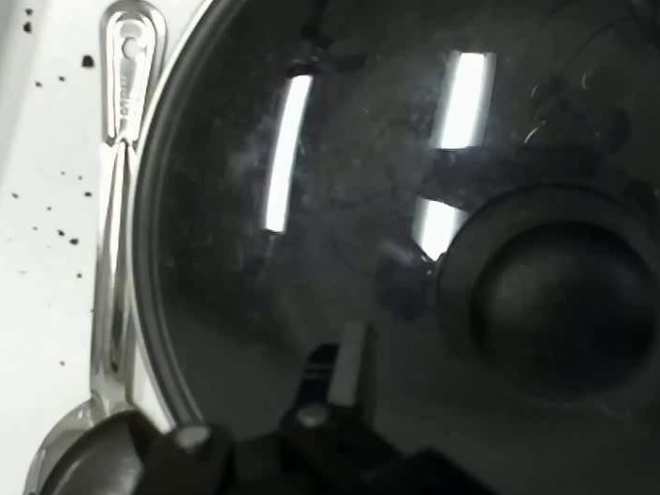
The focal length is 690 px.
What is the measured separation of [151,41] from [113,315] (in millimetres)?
133

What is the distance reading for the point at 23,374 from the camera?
1.214ft

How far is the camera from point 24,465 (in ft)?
1.239

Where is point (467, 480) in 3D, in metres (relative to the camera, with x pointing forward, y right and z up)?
(0.091, 0.019, -0.032)

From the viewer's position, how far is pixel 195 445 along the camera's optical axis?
0.111 metres

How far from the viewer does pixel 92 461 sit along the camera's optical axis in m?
0.247

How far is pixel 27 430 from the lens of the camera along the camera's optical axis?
0.374 meters

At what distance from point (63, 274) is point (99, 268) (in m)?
0.019

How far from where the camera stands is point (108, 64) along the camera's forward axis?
13.66 inches

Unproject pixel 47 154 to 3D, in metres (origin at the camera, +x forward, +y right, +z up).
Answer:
(0.358, -0.135, 0.045)

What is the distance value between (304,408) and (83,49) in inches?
11.12

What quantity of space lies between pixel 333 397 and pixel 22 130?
0.946 feet

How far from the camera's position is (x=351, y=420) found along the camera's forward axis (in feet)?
0.389

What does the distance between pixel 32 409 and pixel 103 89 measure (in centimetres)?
16.6

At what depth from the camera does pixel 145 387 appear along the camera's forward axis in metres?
0.364

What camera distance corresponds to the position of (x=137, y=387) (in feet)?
1.199

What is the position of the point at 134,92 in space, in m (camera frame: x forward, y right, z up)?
(0.346, -0.091, 0.073)
